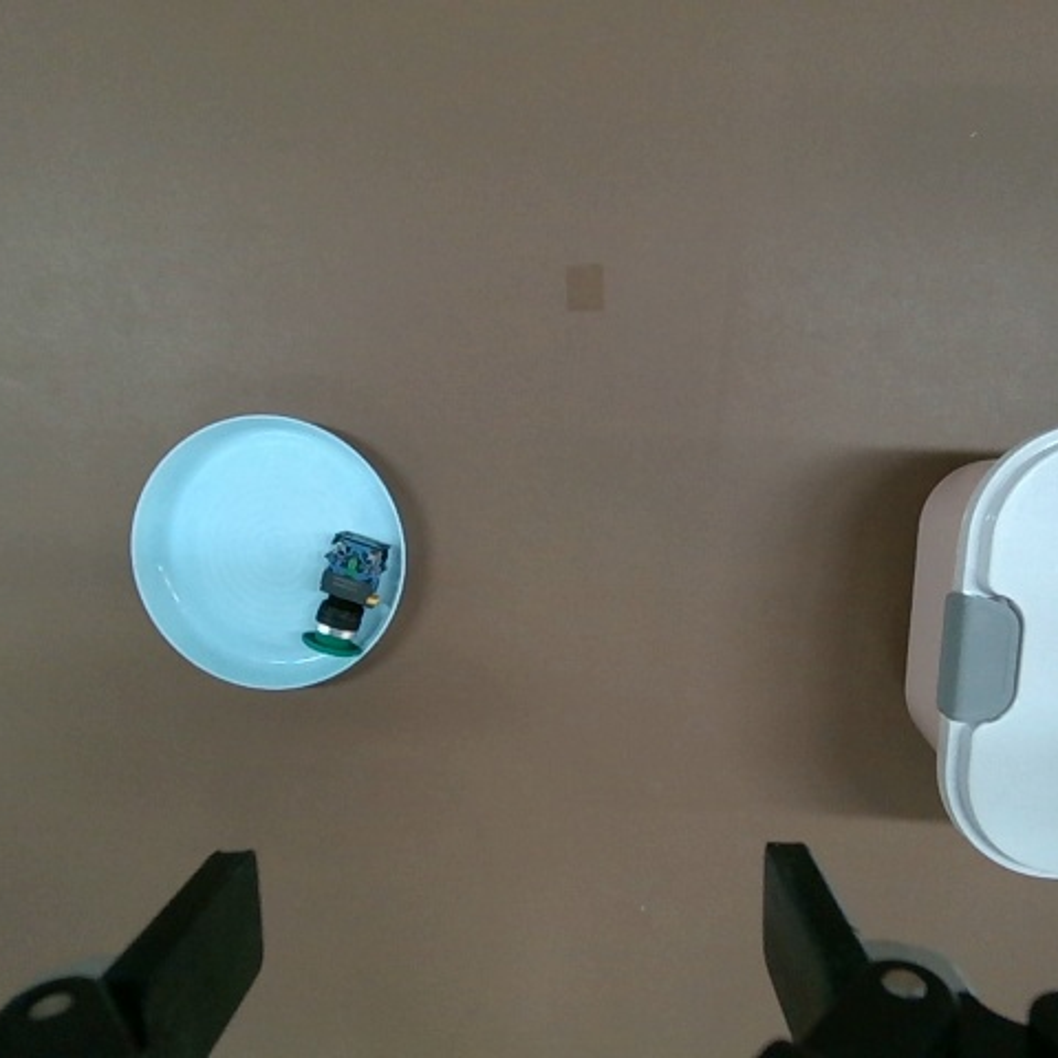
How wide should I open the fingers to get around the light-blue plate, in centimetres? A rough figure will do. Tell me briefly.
Around 18 centimetres across.
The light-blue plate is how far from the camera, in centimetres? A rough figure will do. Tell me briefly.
Close to 59 centimetres.
